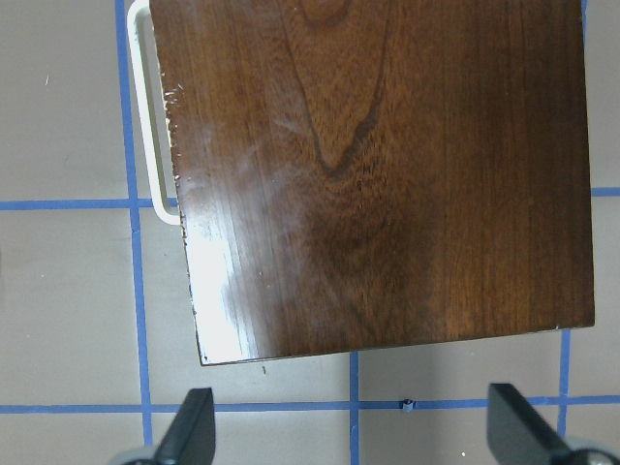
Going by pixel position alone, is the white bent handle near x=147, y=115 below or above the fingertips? The white bent handle near x=147, y=115 appears above the fingertips in the photo.
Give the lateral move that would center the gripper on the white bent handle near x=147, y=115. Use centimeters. Something like 13.8 centimeters to the left.
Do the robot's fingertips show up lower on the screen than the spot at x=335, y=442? No.
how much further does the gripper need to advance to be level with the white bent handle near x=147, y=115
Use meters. Approx. 0.193 meters.
